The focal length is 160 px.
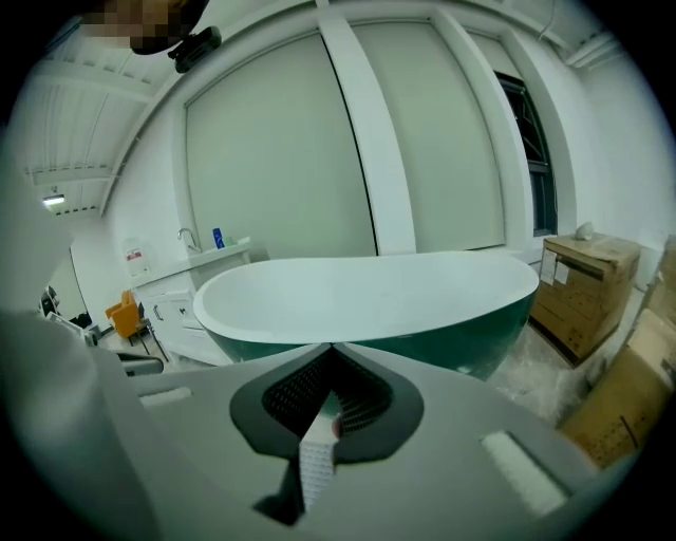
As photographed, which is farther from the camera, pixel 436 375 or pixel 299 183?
pixel 299 183

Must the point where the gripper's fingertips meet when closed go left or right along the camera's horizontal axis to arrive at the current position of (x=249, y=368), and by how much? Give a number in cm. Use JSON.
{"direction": "left", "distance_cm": 3.7}

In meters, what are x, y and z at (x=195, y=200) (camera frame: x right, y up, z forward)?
(-1.309, 0.598, 1.124)

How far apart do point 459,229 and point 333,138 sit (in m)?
1.01

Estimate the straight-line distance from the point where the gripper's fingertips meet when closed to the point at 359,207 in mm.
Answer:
972

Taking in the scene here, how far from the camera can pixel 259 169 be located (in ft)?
3.23

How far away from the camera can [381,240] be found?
0.88 m

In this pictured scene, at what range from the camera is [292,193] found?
1.00m

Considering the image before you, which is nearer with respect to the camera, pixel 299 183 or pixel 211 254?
pixel 211 254

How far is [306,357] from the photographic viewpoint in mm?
85

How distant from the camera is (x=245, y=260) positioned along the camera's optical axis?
3.155 ft

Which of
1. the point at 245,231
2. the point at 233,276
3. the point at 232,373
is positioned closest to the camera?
the point at 232,373

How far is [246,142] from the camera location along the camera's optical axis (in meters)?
0.93

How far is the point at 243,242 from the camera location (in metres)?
0.93

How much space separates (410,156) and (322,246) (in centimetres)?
80.1

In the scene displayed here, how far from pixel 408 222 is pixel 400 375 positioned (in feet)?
2.90

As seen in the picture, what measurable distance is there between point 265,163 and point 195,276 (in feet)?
2.87

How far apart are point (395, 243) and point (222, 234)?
1336 mm

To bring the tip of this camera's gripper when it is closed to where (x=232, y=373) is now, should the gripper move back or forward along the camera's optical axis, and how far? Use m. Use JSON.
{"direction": "back", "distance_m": 0.048}

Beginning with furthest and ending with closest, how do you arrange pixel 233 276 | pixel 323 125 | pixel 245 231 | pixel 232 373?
pixel 245 231, pixel 323 125, pixel 233 276, pixel 232 373

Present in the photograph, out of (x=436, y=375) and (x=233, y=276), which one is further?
(x=233, y=276)

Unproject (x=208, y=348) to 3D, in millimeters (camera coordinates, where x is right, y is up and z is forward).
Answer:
(-727, -469, 692)

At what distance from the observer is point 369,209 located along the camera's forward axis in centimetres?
97.0

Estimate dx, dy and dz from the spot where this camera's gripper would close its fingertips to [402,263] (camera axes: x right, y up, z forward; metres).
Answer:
(0.337, 0.060, 0.669)

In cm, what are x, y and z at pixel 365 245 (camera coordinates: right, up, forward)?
(18.4, 12.7, 103.2)

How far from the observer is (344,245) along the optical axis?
1049 mm

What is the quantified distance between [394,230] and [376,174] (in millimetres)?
322
